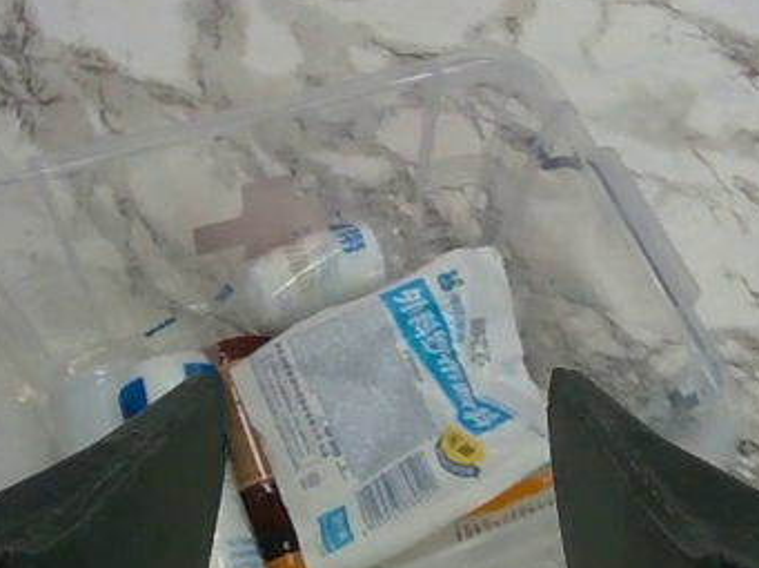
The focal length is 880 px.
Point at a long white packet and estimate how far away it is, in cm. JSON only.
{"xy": [397, 406], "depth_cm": 31.3}
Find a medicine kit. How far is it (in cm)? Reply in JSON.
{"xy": [85, 279], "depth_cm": 33.4}
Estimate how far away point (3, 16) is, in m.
0.454
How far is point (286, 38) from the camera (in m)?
0.467
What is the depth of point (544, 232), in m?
0.425
